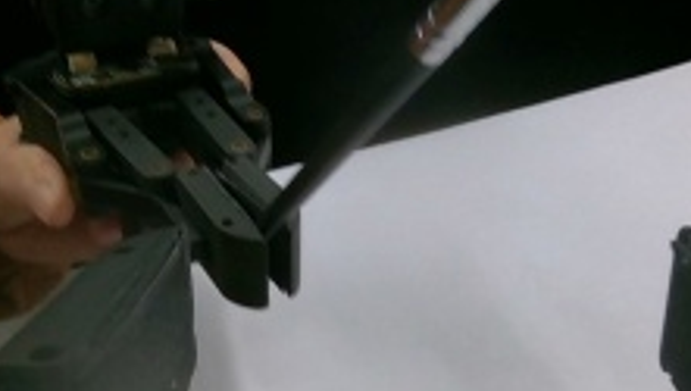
<question>If you measured from the camera, would the spot at pixel column 307, row 79 or the spot at pixel column 351, row 248 be closer?</question>
<answer>The spot at pixel column 351, row 248.</answer>
<question>closer one? the spot at pixel column 645, row 236 / the spot at pixel column 173, row 54</question>
<answer>The spot at pixel column 173, row 54.</answer>
<question>How far does the camera sit from the spot at pixel column 689, row 198?</question>
<answer>15.5 in.</answer>
<question>How far away from the viewer does the spot at pixel column 529, row 242 sit?</question>
<answer>15.3 in.</answer>
<question>Compute the depth of the spot at pixel column 226, row 304 in camera coordinates.</question>
<answer>15.4 in.</answer>
<question>Give an estimate of the distance between the spot at pixel column 307, row 79 and the spot at pixel column 529, row 242.</question>
<answer>21.4 in.</answer>
